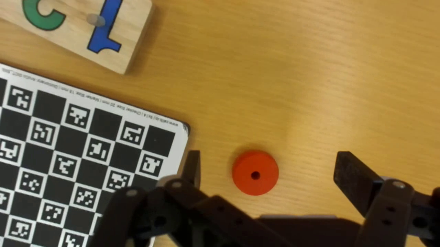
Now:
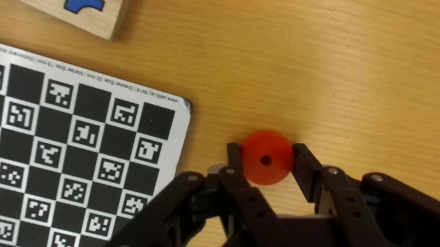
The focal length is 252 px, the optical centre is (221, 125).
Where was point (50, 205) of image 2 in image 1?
[64, 209]
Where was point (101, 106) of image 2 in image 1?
[113, 127]
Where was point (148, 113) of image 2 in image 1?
[152, 134]
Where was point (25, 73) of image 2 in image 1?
[50, 98]
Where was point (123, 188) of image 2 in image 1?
hidden
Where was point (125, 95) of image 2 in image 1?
[134, 118]
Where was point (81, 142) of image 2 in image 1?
[94, 156]
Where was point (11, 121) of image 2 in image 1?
[35, 137]
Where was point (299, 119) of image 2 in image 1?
[280, 143]
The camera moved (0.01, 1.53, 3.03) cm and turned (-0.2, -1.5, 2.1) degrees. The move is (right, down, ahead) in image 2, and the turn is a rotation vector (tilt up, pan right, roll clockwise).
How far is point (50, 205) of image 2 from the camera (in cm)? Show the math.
In image 1: (64, 209)
Lens distortion: small
With the camera's turn undone = (64, 209) rotated by (0.2, 1.5, -2.1) degrees = (76, 212)
Disparity in x = 76 - 50 = 26 px
Pixels from centre = 76 - 221 = -145 px
Depth = (focal length * move right - pixels from centre * move ahead) / disparity = (252 * 0.01 - (-145) * 3.03) / 26 = (2.52 - (-439.35)) / 26 = 441.87 / 26 = 17.0 cm
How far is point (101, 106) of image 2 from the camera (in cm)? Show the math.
In image 1: (113, 127)
Lens distortion: small
With the camera's turn undone = (113, 127) rotated by (0.2, 1.5, -2.1) degrees = (121, 130)
Disparity in y = 130 - 106 = 24 px
Pixels from centre = 130 - 125 = 5 px
Depth = (focal length * move down - pixels from centre * move ahead) / disparity = (252 * 1.53 - 5 * 3.03) / 24 = (385.56 - 15.15) / 24 = 370.41 / 24 = 15.4 cm
